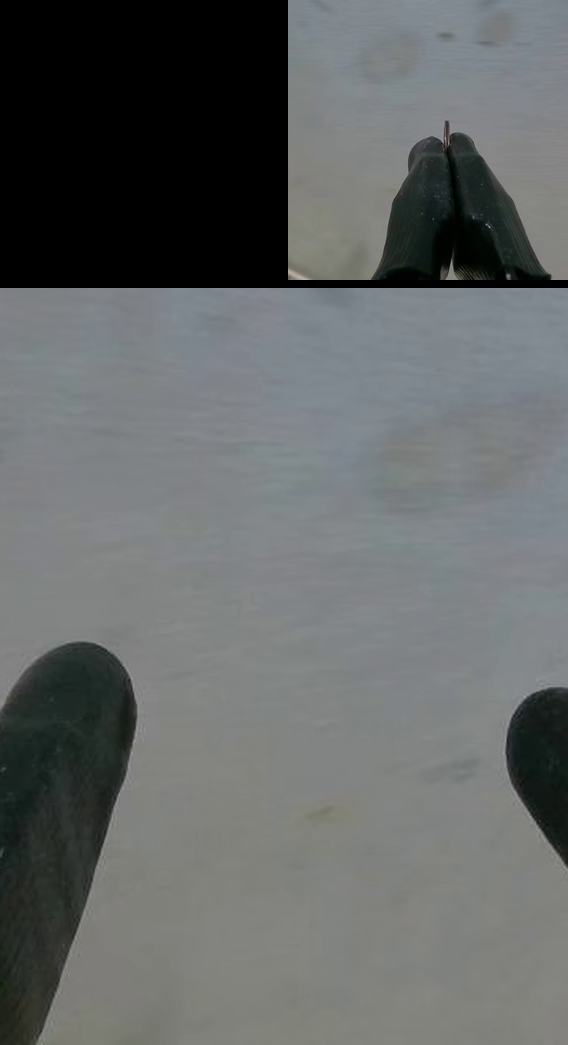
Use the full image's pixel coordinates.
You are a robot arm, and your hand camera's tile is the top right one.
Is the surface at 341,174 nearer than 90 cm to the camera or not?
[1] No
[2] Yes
2
